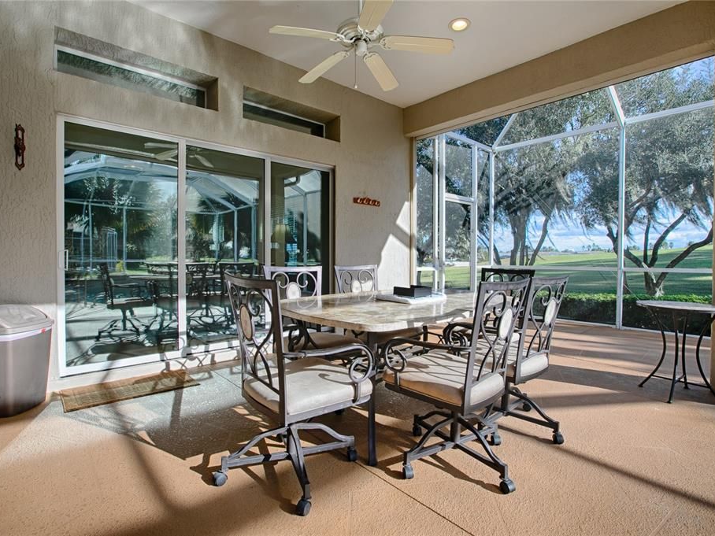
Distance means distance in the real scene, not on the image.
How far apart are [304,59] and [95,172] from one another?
252 centimetres

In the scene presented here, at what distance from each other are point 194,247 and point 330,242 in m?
1.79

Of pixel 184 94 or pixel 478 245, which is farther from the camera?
pixel 478 245

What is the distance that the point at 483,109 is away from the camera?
4.77 meters

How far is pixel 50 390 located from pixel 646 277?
7.96 meters

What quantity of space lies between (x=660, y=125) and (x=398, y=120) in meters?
4.51

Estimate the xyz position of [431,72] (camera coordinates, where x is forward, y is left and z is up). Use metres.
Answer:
(4.63, -0.93, 2.44)

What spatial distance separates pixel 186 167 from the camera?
3.91 meters

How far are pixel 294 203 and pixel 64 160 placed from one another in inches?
89.1

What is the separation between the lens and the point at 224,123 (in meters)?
4.04

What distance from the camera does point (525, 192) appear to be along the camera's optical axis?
723 centimetres

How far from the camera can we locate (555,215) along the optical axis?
697 centimetres

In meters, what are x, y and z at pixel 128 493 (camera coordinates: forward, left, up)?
(1.78, 1.06, -1.04)

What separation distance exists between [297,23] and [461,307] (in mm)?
3287

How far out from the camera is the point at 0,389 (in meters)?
2.61

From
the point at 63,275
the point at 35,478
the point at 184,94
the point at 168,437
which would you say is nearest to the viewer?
the point at 35,478

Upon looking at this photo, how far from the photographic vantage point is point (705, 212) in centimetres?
591

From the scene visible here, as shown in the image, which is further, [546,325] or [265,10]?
[265,10]

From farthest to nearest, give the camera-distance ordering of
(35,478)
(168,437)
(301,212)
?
(301,212) → (168,437) → (35,478)

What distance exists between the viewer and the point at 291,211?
15.6 feet

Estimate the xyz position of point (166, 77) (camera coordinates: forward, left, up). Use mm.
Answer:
(3901, 1937, 1941)

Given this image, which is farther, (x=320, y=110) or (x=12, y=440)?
(x=320, y=110)

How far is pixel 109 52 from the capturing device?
3513 millimetres
